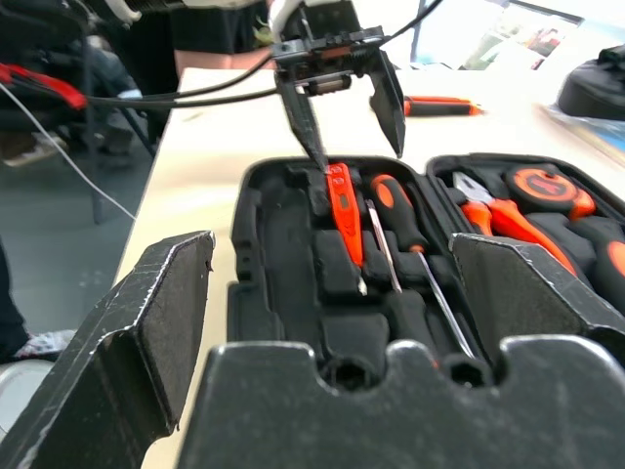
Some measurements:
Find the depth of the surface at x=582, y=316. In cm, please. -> 5.8 cm
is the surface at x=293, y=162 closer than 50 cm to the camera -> yep
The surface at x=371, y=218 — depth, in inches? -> 10.9 in
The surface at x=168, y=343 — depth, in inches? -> 2.6 in
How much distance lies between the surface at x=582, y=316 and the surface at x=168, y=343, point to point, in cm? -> 6.7 cm
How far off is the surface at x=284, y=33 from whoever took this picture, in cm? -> 26.3 cm
